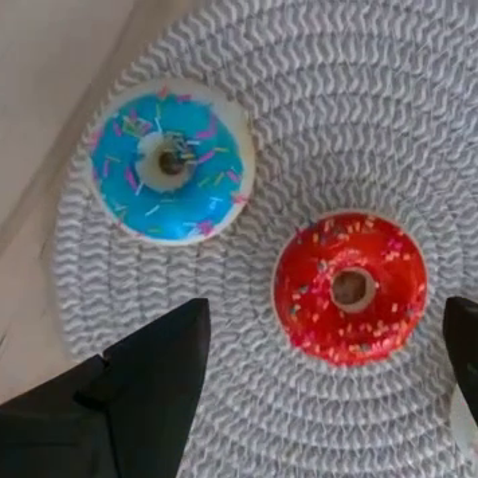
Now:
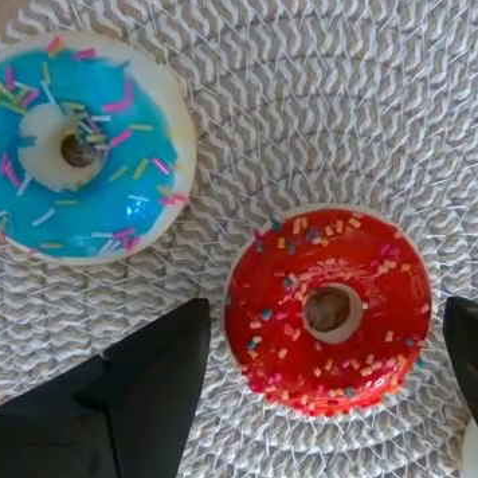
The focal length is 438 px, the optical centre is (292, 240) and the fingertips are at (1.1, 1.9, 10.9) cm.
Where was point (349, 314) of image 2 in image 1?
[365, 290]
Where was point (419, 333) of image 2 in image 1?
[417, 306]
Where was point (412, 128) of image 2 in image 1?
[418, 149]
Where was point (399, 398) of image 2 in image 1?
[402, 359]
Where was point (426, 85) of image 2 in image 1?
[429, 116]
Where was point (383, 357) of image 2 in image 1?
[389, 323]
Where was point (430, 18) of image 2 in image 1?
[434, 65]
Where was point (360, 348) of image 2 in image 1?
[372, 316]
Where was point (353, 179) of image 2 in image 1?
[371, 188]
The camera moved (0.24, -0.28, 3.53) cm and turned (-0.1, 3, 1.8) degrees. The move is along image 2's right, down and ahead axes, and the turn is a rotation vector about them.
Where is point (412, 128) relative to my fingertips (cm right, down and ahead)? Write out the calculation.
In image 1: (418, 149)
Lens distortion: small
Corrected for the turn = (418, 149) rotated by (0.1, -3, -1.8) degrees = (391, 146)
Shift in x = 391 - 412 = -21 px
Pixels from centre = 391 - 292 = 99 px
Depth = (focal length × move right - pixels from centre × move ahead) / shift = (438 × 0.24 - 99 × 3.53) / (-21) = (105.12 - 349.47) / (-21) = -244.35 / (-21) = 11.6 cm
Right of the camera = (x - centre x) × depth / focal length = (412 - 292) × 11.6 / 438 = 3.2 cm
Down from the camera = (y - centre y) × depth / focal length = (128 - 240) × 11.6 / 438 = -3.0 cm
From the fingertips = (right, down, depth) - fingertips = (3.2, -3.0, 11.6) - (1.1, 1.9, 10.9) = (2.1, -4.9, 0.7) cm
Between the fingers? no
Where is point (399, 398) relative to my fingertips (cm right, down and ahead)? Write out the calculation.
In image 1: (402, 359)
Lens distortion: small
Corrected for the turn = (402, 359) rotated by (0.1, -3, -1.8) degrees = (381, 354)
Shift in y = 354 - 398 = -44 px
Pixels from centre = 354 - 240 = 114 px
Depth = (focal length × move down - pixels from centre × move ahead) / shift = (438 × (-0.28) - 114 × 3.53) / (-44) = (-122.64 - 402.42) / (-44) = -525.06 / (-44) = 11.9 cm
Right of the camera = (x - centre x) × depth / focal length = (399 - 292) × 11.9 / 438 = 2.9 cm
Down from the camera = (y - centre y) × depth / focal length = (398 - 240) × 11.9 / 438 = 4.3 cm
From the fingertips = (right, down, depth) - fingertips = (2.9, 4.3, 11.9) - (1.1, 1.9, 10.9) = (1.8, 2.4, 1.0) cm
Between the fingers? no
